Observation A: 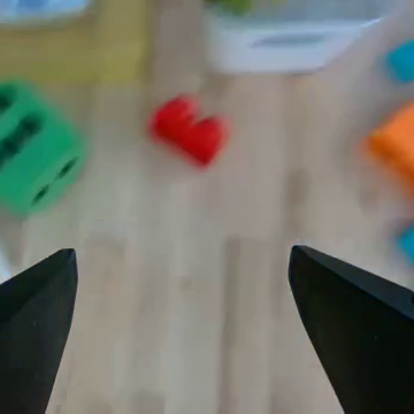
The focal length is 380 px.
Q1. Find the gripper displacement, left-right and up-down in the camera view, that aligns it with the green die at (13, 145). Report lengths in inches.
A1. left: 4.4 inches, up: 0.1 inches

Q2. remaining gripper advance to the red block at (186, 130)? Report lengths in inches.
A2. approximately 8.5 inches

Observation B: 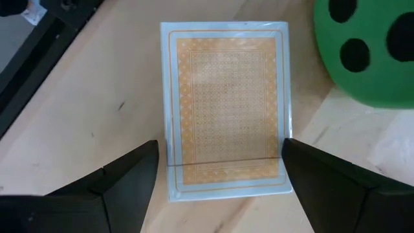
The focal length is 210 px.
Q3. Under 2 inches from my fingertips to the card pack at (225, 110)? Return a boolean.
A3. true

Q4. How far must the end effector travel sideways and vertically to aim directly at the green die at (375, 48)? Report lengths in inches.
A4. right: 2.5 inches, up: 2.0 inches

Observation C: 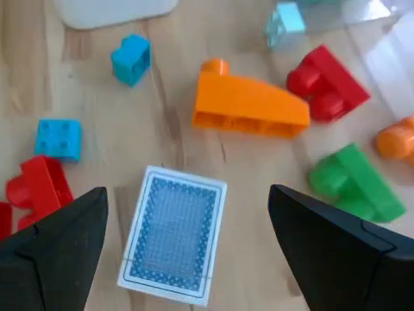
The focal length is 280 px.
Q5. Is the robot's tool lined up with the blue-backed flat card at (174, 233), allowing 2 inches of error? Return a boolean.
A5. false

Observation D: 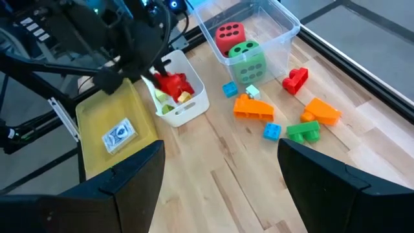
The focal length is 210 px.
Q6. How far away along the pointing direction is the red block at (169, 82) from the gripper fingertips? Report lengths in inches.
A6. approximately 14.0 inches

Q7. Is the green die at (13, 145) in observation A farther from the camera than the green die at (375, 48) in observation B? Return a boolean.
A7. true

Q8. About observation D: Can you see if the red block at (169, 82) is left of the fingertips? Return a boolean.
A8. true

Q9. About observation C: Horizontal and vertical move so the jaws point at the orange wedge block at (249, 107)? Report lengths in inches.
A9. right: 2.2 inches, up: 0.4 inches

